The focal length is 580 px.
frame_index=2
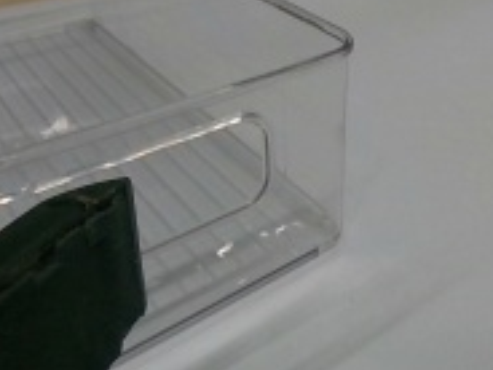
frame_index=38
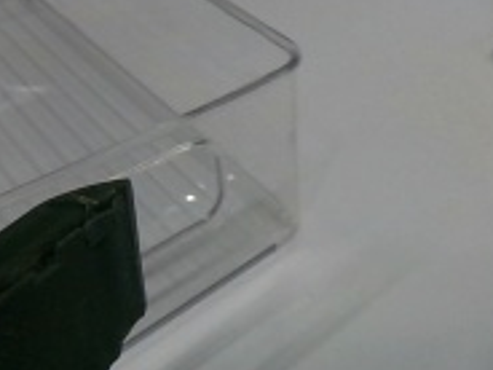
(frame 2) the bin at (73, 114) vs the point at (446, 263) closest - The point at (446, 263).
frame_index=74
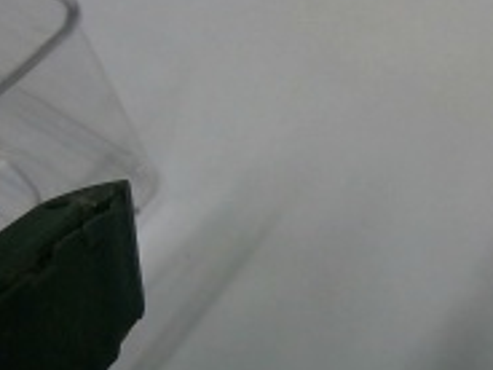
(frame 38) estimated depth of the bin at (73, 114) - 288mm.
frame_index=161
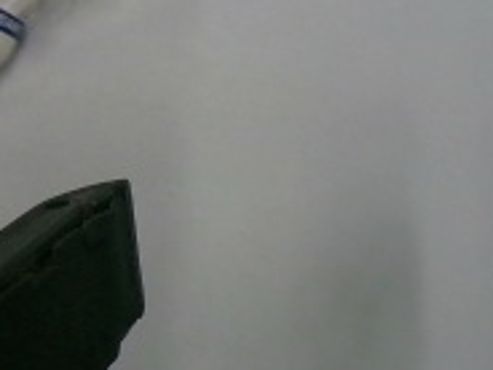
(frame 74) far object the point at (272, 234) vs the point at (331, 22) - The point at (331, 22).
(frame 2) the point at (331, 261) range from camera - 208mm.
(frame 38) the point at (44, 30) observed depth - 341mm.
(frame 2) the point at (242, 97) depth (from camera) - 156mm.
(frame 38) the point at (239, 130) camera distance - 170mm.
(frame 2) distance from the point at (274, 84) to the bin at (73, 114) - 170mm.
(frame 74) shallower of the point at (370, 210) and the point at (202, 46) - The point at (370, 210).
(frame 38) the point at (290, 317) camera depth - 200mm.
